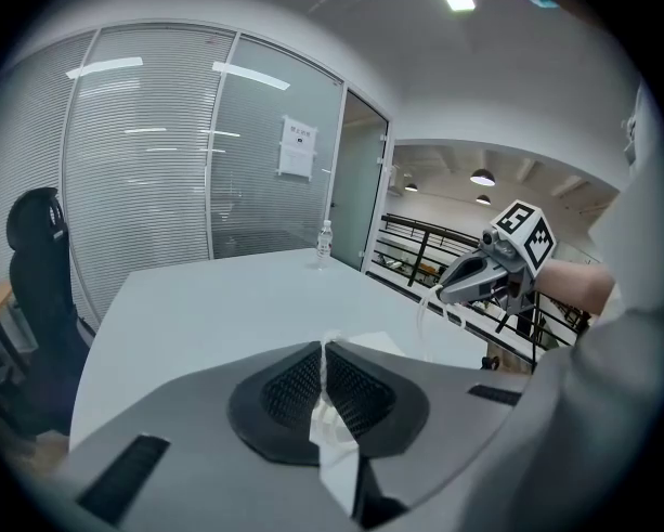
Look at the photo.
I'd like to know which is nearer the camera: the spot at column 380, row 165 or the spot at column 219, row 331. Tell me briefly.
The spot at column 219, row 331, it seems.
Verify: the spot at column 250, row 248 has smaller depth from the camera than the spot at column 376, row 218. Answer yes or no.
Yes.
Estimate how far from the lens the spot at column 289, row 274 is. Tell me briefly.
66.4 cm from the camera.
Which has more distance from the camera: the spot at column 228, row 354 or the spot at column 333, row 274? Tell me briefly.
Looks like the spot at column 333, row 274.
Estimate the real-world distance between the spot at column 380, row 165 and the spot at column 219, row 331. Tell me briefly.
246.6 cm
